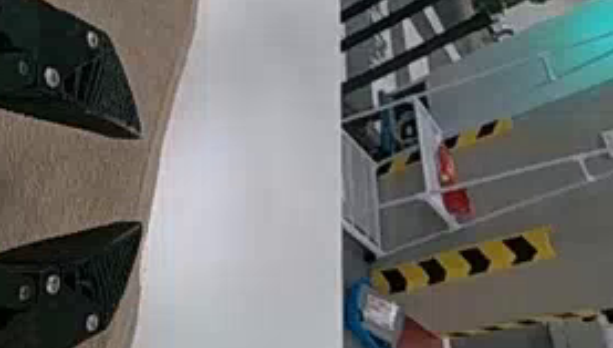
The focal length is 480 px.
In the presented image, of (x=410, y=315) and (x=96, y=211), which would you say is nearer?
(x=96, y=211)

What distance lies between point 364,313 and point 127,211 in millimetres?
1830

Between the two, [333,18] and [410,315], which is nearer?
[333,18]

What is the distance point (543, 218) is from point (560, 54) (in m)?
0.897

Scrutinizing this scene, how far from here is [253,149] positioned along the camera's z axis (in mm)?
390

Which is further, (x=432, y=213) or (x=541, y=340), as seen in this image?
(x=541, y=340)

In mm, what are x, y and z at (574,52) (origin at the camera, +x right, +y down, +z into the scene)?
(1283, -583, 2294)

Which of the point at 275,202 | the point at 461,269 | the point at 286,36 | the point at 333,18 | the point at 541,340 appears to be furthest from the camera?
the point at 541,340

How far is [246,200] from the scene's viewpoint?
1.180 feet

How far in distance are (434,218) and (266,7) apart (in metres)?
1.874

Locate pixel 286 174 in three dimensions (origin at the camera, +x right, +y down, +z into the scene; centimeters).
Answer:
(-1.7, 0.0, 41.9)

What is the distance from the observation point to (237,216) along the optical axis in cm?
34.5

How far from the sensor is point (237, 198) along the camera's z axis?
35.2 cm

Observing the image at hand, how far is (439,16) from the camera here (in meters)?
6.210

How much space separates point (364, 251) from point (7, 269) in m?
2.205

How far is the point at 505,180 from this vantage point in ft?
6.959

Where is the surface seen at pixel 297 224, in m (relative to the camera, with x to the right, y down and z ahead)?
(-0.008, 0.043, 0.406)

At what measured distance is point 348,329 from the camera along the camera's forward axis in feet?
6.498

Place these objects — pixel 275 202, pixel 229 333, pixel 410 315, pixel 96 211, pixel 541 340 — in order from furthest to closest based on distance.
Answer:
1. pixel 541 340
2. pixel 410 315
3. pixel 275 202
4. pixel 229 333
5. pixel 96 211

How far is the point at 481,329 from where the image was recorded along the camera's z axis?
260.5cm

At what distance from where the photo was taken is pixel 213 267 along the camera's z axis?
1.006 ft

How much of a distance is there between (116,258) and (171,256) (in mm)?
117

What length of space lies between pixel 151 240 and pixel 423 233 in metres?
2.058
